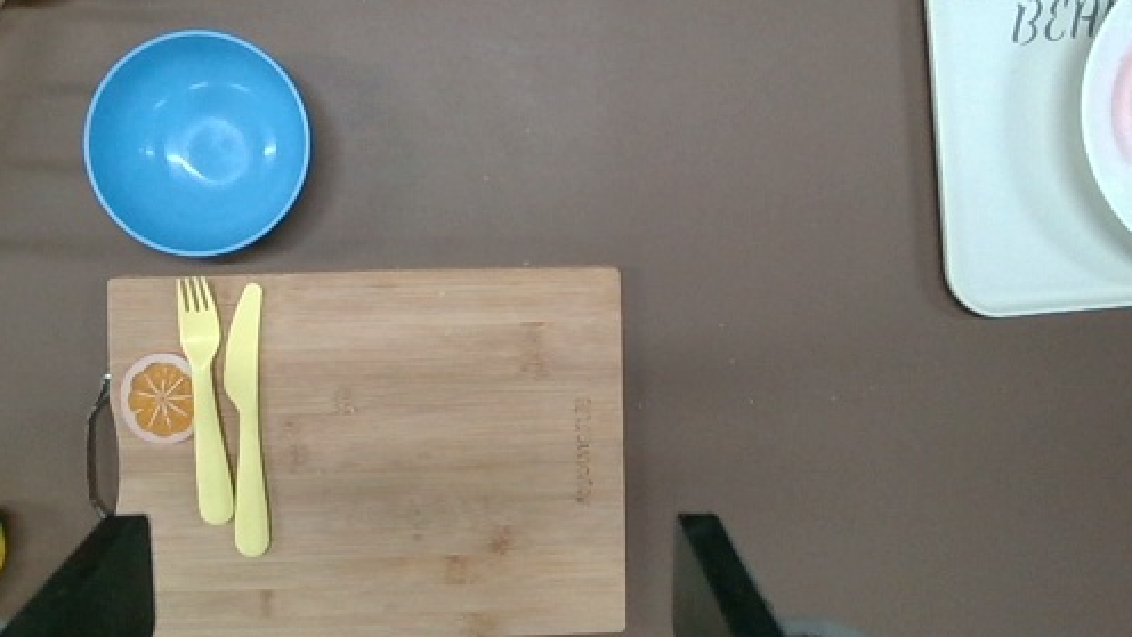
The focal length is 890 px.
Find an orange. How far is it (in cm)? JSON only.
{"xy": [156, 396], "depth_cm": 56.3}
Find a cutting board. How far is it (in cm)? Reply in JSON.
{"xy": [441, 405], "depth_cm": 56.7}
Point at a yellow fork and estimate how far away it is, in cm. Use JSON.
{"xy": [197, 304], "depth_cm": 56.3}
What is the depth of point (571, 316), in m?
0.568
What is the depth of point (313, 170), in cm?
58.1
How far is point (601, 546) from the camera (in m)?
0.568
